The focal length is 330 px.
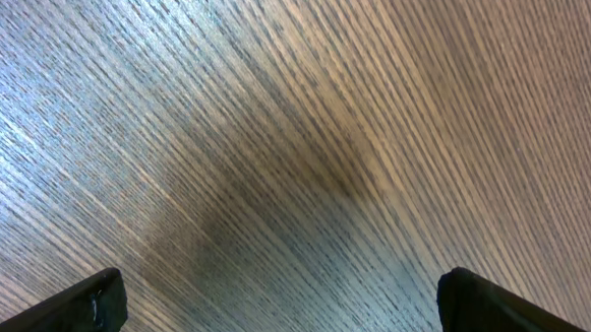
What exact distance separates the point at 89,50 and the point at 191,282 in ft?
0.256

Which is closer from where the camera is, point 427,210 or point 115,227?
point 115,227

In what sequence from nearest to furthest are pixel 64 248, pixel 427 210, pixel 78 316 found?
pixel 78 316
pixel 64 248
pixel 427 210

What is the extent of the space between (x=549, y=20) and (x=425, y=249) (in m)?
0.091

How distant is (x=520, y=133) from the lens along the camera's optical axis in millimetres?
122

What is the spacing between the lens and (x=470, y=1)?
10.7cm

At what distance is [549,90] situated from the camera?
12.1 centimetres

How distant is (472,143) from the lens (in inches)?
4.69

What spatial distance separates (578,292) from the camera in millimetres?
147

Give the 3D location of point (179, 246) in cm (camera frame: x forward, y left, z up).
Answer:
(10.7, 3.8, -2.6)

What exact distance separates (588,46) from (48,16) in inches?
6.83

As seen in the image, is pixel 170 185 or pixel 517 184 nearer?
pixel 170 185

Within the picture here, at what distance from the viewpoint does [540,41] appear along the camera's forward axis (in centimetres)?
11.5

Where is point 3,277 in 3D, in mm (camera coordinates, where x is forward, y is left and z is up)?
(99, 90, -35)

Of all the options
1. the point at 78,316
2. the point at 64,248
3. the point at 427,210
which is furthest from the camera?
the point at 427,210

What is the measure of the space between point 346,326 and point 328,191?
0.056 metres

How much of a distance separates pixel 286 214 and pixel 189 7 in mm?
69

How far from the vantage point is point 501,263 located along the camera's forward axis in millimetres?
135

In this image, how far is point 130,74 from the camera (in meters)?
0.093

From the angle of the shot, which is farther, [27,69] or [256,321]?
[256,321]

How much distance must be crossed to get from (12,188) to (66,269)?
29 mm

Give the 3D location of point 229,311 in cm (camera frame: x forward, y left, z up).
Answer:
(11.6, 2.3, -5.2)

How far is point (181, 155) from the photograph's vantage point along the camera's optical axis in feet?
0.331
